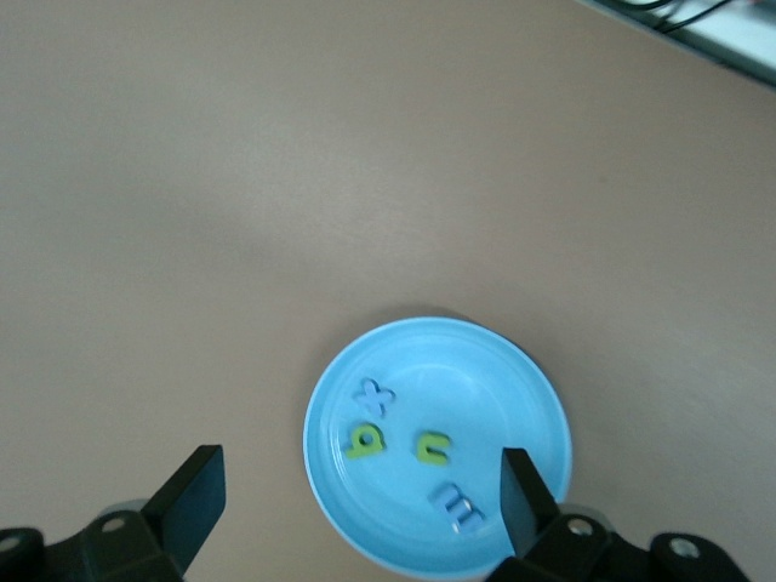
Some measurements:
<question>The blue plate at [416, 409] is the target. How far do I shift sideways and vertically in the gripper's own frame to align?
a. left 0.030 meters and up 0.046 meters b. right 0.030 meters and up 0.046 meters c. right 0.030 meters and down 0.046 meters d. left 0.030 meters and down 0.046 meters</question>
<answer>c.</answer>
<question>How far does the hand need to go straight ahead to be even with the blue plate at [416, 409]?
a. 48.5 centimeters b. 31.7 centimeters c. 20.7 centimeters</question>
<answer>c.</answer>
